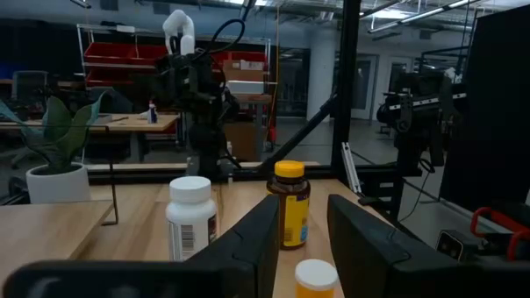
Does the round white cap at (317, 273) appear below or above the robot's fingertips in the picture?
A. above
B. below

B

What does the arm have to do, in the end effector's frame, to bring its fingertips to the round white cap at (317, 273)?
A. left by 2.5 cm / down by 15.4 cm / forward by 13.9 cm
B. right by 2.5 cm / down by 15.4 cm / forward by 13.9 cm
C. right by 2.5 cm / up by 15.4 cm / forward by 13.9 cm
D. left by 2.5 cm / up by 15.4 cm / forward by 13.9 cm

B

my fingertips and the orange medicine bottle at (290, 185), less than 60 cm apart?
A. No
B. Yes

B

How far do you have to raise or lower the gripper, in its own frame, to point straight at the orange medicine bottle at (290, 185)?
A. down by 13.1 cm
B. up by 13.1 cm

A

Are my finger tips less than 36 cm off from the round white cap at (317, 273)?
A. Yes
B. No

A

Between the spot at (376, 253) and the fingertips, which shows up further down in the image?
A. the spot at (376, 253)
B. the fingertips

A

